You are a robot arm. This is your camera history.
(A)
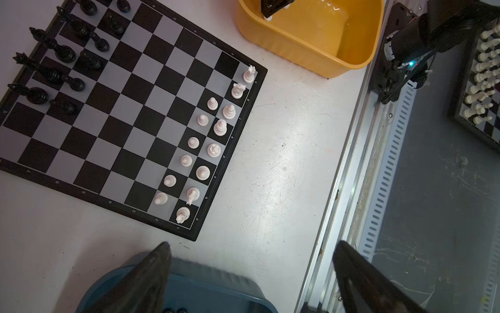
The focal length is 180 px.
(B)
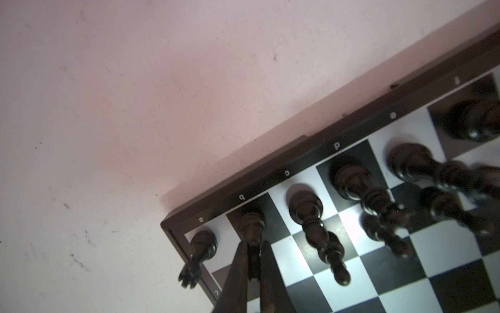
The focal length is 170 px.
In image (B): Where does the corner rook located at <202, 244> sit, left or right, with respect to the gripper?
left

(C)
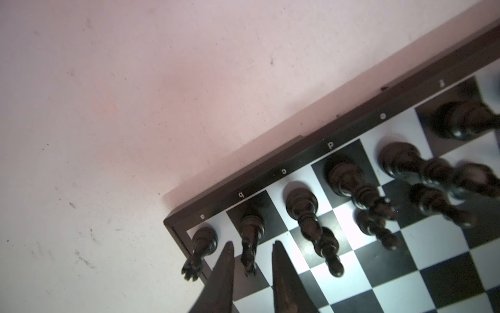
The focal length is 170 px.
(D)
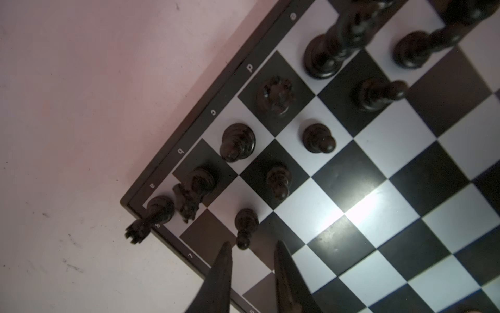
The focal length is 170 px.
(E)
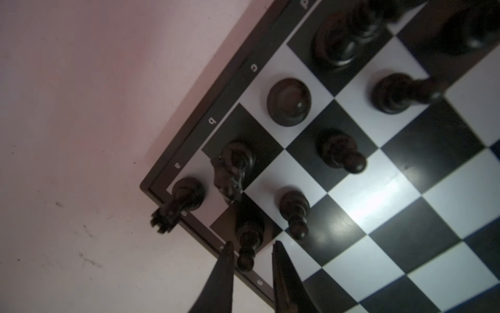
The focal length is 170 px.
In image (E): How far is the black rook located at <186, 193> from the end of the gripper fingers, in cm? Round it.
around 5cm

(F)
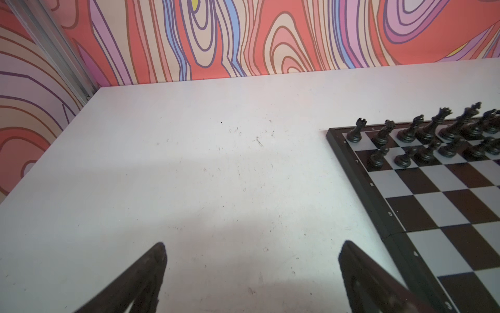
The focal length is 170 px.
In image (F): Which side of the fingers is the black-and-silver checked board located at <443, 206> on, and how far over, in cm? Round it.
right 19cm

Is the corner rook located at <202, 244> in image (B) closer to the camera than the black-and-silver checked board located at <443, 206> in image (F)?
yes

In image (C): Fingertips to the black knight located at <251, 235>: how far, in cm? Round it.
around 1cm

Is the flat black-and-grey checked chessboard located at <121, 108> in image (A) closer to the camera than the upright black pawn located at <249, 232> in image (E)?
no

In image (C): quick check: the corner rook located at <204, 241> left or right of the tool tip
left

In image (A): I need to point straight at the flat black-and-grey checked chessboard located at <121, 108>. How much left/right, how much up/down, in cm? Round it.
left 18cm, then up 3cm

